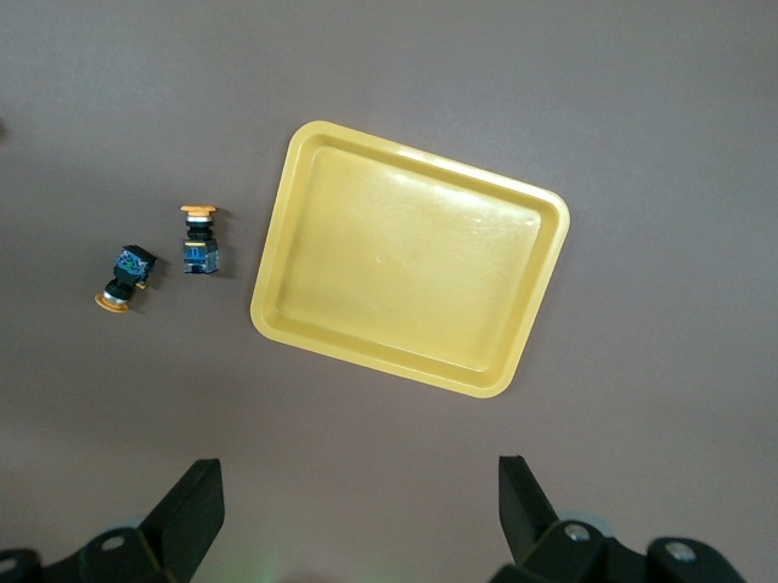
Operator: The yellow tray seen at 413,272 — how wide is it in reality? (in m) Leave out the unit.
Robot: 0.330
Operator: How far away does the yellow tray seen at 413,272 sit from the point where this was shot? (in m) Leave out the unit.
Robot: 0.579
